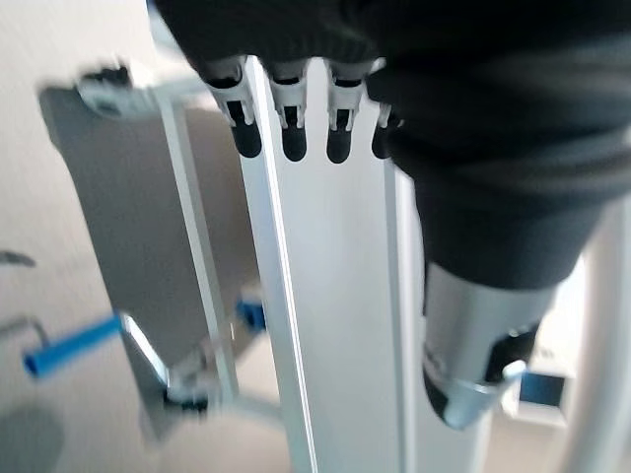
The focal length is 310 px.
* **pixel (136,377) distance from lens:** 63.9 cm
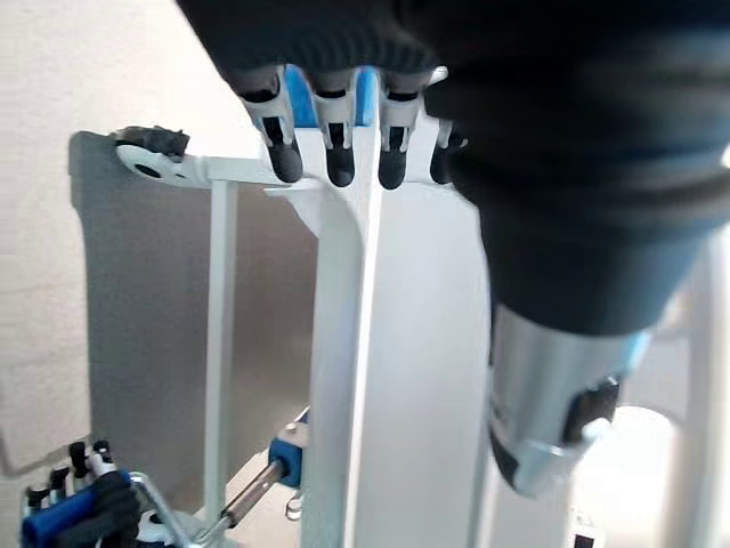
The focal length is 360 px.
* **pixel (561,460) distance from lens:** 6.8 cm
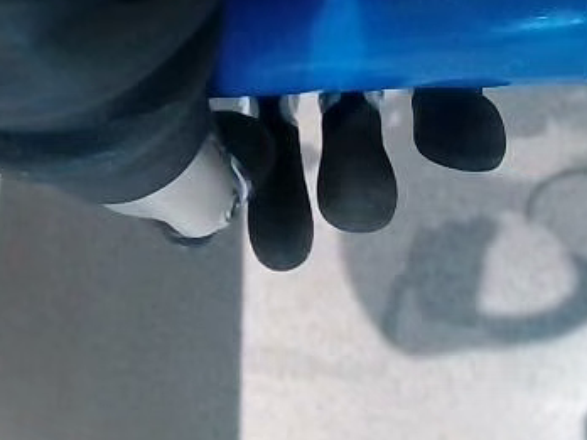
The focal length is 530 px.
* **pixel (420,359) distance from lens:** 34.2 cm
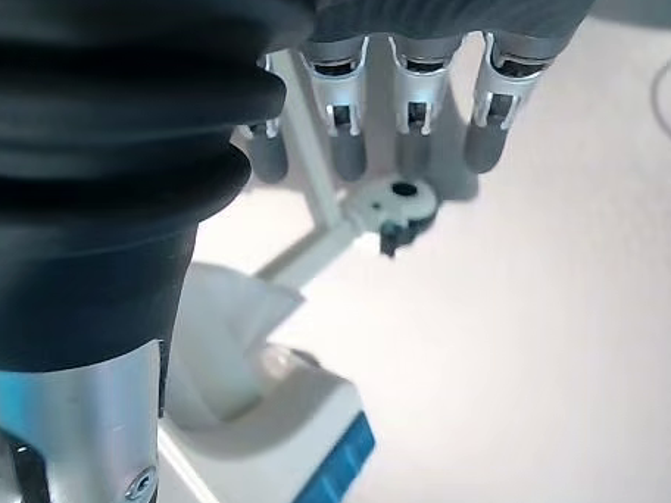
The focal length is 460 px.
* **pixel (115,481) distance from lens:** 7.2 cm
